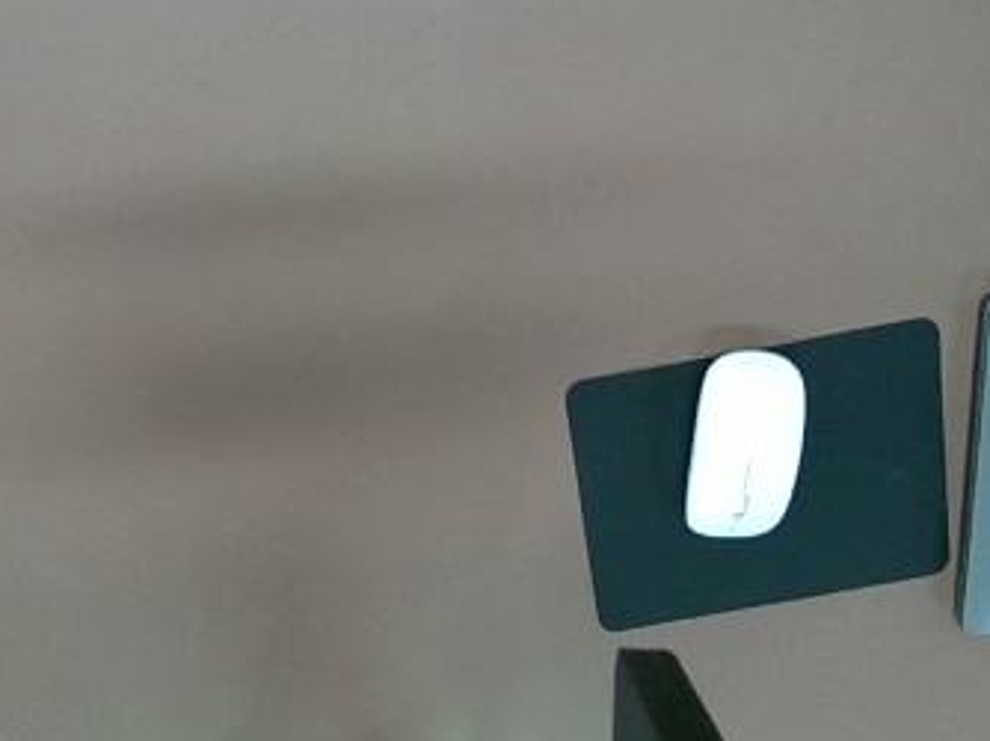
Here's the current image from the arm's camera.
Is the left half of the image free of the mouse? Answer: yes
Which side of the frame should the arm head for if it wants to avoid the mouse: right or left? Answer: left
